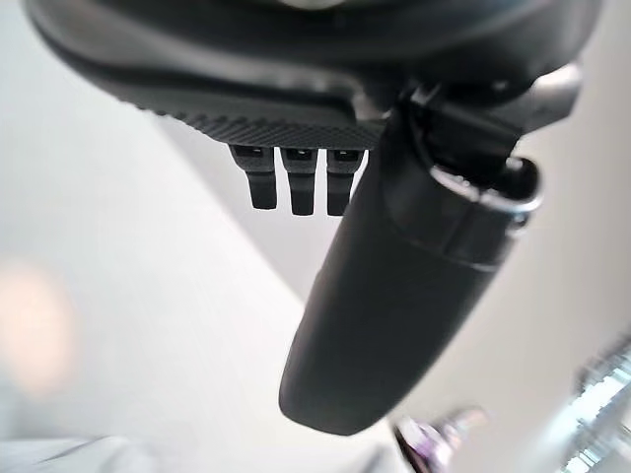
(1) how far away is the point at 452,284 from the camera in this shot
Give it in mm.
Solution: 53 mm.
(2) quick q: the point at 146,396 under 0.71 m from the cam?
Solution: Yes
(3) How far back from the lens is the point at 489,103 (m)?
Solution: The depth is 0.046 m.
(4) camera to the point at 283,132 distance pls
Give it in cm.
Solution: Maybe 6.7 cm.
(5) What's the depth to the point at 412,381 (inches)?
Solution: 2.6 in or so.
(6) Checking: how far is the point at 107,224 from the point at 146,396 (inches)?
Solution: About 10.1 in, straight-line.
